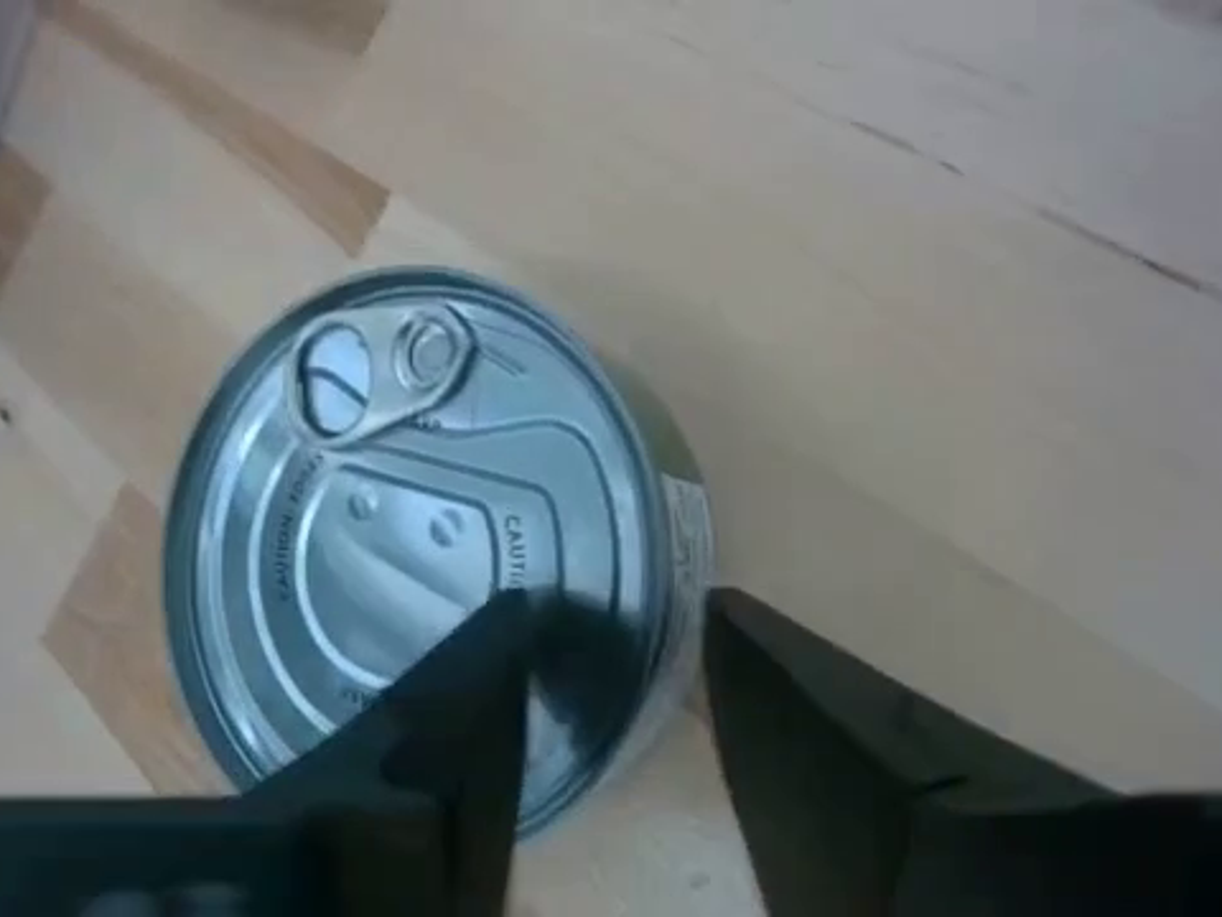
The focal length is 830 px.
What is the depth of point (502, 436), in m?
0.109
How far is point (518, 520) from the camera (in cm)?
10.7
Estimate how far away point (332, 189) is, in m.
0.175
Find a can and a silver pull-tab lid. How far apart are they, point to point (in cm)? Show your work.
Can: at (431, 462), depth ≈ 11.1 cm
Silver pull-tab lid: at (390, 347), depth ≈ 11.4 cm
Gap in the image plane ≈ 1.7 cm
Depth gap = 11.4 − 11.1 = 0.3 cm
Straight-line distance = √(gap in the image plane² + depth gap²) = √(1.7² + 0.3²) = 1.7 cm
